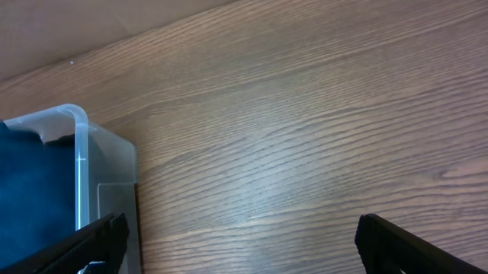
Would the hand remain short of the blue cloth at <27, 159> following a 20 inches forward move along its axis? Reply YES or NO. NO
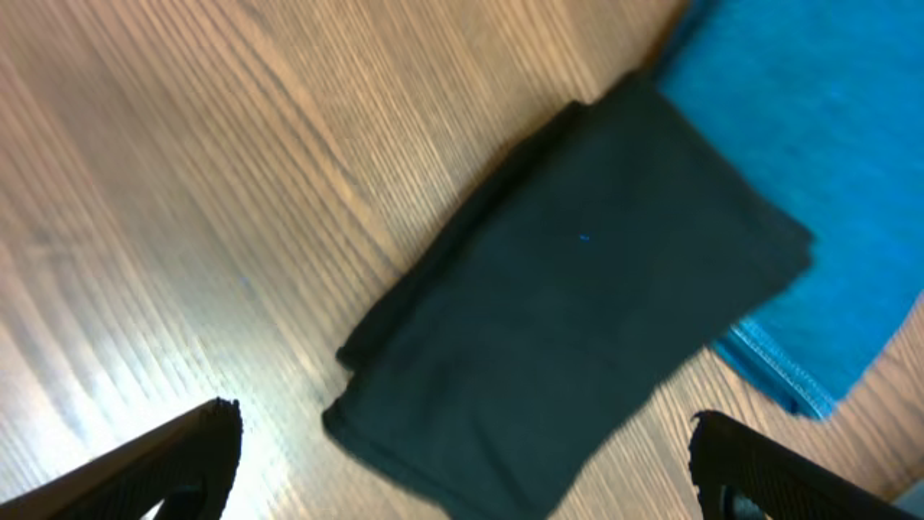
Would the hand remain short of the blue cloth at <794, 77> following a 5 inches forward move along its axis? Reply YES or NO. YES
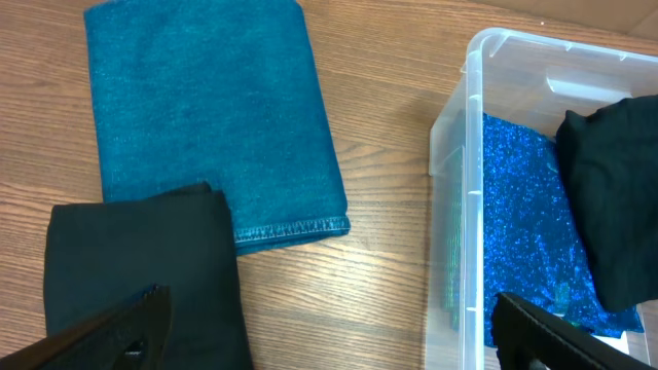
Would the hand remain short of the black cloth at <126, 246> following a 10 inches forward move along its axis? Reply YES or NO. NO
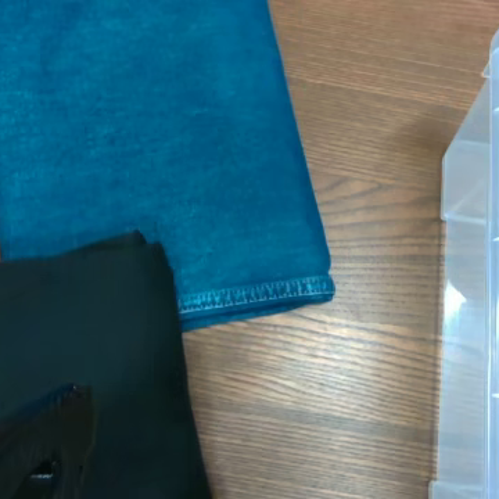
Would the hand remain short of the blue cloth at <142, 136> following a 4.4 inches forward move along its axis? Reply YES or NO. YES
